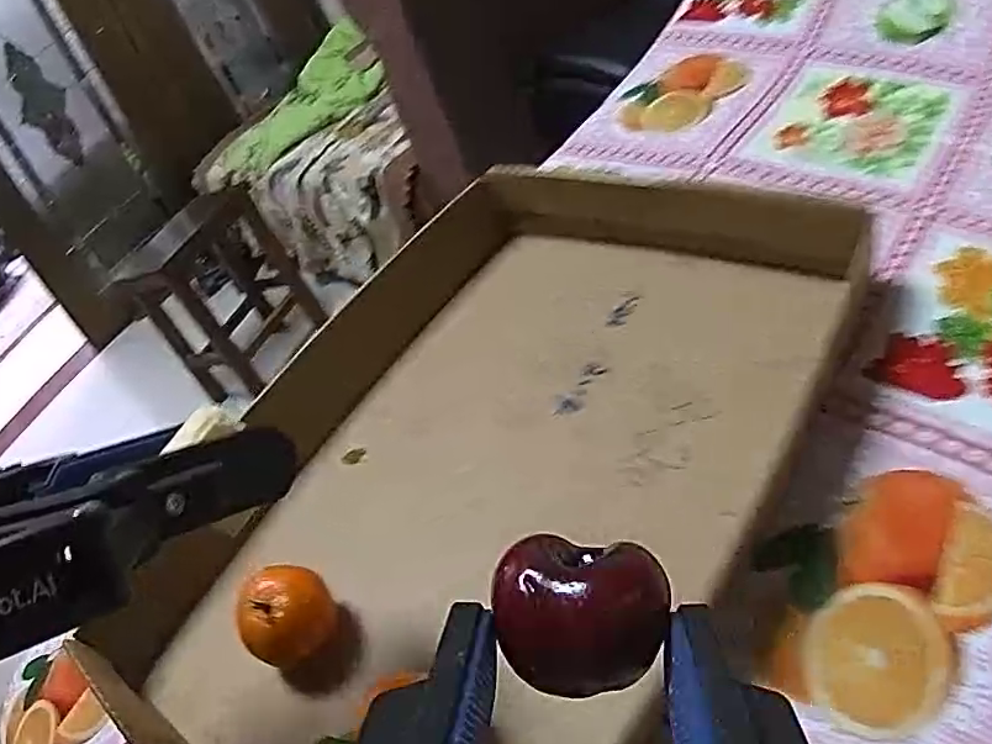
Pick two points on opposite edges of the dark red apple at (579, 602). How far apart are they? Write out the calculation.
Physical span ≈ 2.5 cm
Edge pixels: (571, 696), (585, 547)
Span in the image = √((585 − 571)² + (696 − 547)²) = 150 px
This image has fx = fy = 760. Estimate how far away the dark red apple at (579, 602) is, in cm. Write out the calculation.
Distance from the camera = focal length × physical span / span in the image = 760 × 2.5 / 150 = 12.7 cm
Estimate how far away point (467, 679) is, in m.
0.096
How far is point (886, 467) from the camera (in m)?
0.238
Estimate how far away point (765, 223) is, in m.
0.301
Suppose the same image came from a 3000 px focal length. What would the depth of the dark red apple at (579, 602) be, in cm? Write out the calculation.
Distance from the camera = focal length × physical span / span in the image = 3000 × 2.5 / 150 = 50.0 cm
